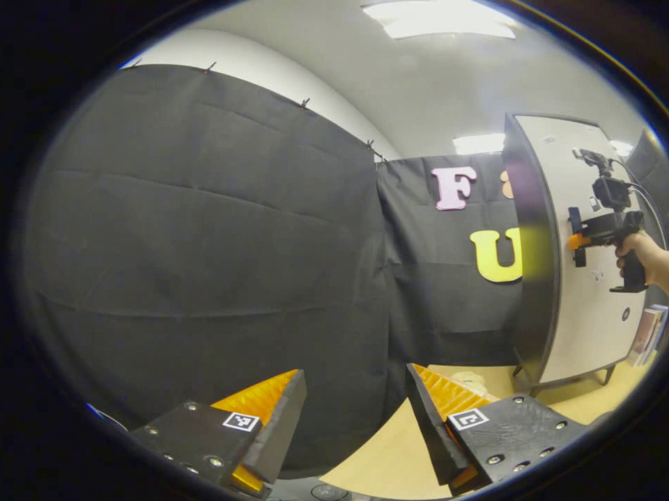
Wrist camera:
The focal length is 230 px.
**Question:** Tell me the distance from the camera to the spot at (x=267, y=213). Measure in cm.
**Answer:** Approx. 78.5 cm.

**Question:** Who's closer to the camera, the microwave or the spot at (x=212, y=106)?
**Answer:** No microwave visible.

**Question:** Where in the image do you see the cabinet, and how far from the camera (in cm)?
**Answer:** (x=533, y=265), 47.4 cm

